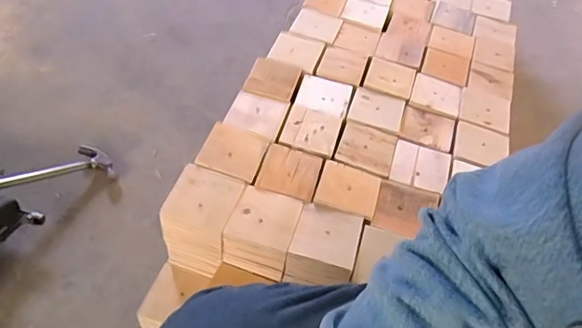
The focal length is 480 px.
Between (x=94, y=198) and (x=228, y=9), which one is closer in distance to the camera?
(x=94, y=198)

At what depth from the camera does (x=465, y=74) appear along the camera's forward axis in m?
0.95

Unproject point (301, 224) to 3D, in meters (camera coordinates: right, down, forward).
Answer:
(0.016, 0.086, 0.688)

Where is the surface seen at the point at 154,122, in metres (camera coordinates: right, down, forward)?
(-0.306, -0.093, 1.097)

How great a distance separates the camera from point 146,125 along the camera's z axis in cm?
108.5

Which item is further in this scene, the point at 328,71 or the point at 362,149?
the point at 328,71

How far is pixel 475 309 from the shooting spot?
0.26 metres

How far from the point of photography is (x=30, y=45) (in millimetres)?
1223

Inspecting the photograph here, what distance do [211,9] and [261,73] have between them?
2.011 feet

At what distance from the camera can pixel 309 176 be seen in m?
0.76

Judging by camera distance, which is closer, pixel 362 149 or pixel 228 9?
pixel 362 149

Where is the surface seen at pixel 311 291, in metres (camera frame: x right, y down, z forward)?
(0.015, 0.094, 0.357)

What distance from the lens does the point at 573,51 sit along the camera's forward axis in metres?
1.53

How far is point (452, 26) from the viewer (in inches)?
41.67

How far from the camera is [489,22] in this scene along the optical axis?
1074 mm

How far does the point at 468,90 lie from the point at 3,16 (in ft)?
3.94

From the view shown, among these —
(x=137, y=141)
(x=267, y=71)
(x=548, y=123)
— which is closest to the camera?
(x=267, y=71)

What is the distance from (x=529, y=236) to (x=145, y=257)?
77.5 cm

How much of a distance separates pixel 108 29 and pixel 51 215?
1.963 ft

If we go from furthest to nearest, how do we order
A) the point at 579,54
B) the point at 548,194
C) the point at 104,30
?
the point at 579,54 > the point at 104,30 > the point at 548,194

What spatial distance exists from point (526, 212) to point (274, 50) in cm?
75.1

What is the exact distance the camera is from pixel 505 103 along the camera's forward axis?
0.90 meters

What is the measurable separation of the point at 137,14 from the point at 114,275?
78.2 cm
